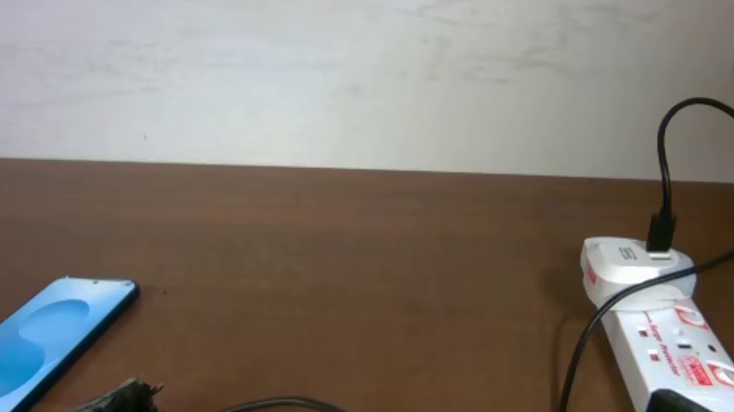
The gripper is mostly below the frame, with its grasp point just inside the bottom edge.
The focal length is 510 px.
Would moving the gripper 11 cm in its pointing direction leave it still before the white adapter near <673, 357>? yes
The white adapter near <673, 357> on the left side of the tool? no
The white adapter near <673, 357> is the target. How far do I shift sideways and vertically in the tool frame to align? 16.5 cm right, 13.2 cm down
